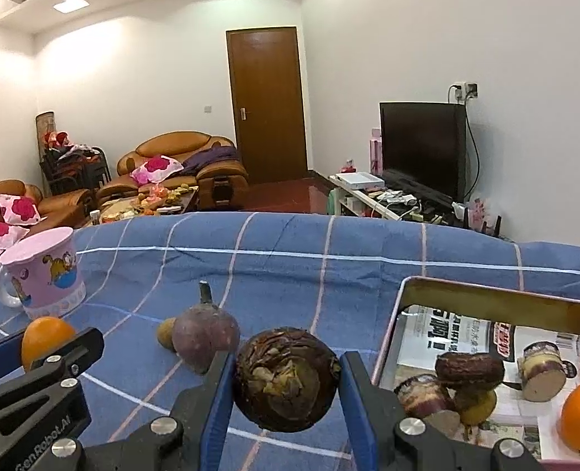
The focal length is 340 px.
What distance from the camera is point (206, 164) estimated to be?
3.477 m

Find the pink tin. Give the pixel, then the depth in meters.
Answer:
(511, 300), 0.219 meters

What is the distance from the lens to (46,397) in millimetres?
86

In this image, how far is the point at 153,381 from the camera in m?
0.223

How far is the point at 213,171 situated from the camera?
324.7 centimetres

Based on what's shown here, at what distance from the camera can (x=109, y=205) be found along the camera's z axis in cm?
237.7

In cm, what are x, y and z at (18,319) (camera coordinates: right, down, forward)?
(-33.3, 9.1, 30.9)

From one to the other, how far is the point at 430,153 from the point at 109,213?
6.274ft

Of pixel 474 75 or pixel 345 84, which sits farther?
pixel 345 84

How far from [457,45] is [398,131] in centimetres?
63.1

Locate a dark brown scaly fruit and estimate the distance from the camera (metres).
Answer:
(285, 380), 0.100 metres

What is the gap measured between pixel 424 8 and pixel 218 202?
8.266ft

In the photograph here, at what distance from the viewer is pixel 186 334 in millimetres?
223

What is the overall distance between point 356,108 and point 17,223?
3.120 m

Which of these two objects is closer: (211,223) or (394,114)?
(211,223)

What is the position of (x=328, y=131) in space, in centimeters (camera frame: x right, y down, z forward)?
(42.7, -117.4, 372.0)

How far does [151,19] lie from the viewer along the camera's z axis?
11.480 ft

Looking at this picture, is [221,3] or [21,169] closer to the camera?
[21,169]

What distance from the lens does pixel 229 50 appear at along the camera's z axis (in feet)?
12.697
